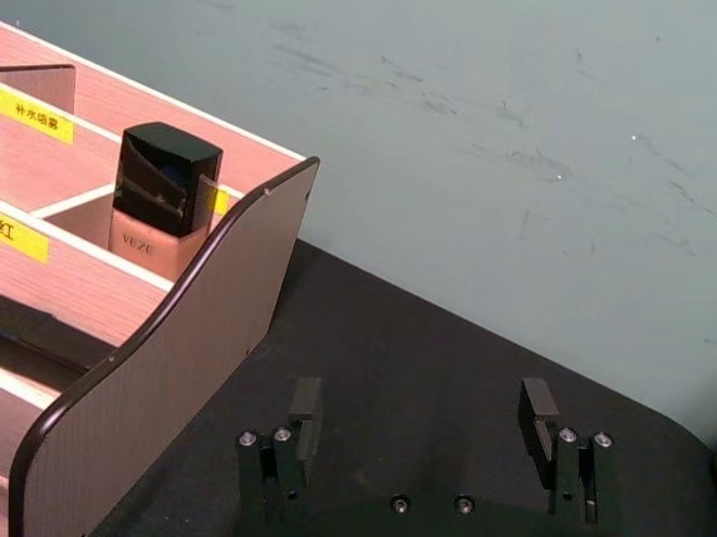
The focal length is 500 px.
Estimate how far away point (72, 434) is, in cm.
16.0
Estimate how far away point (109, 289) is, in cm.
20.7
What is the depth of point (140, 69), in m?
0.486
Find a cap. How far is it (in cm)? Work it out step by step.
Location: (166, 186)
Edge pixels: (159, 228), (175, 128)
Span in pixels = sqrt((175 - 159)^2 + (228 - 128)^2) = 101 px
True span ≈ 4.8 cm
Distance = focal length * true span / span in pixels = 500 * 4.8 / 101 = 23.8 cm
